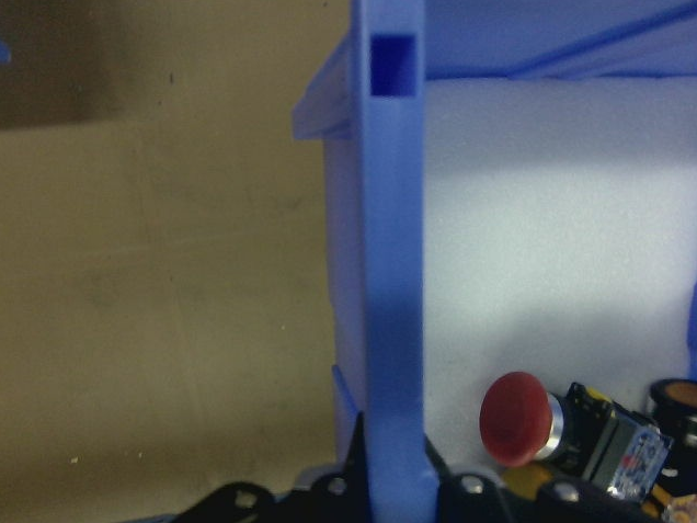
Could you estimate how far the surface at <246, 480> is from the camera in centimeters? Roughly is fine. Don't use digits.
Forty-three centimetres.

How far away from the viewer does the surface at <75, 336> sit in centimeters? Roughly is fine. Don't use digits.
Thirty-seven centimetres.

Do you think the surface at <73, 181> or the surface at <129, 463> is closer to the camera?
The surface at <73, 181>.

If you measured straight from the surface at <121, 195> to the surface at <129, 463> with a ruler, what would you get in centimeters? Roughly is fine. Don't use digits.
Twenty-two centimetres.

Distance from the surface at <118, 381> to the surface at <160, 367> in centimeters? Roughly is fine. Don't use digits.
Three centimetres.

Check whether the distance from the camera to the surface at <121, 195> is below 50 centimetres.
Yes.

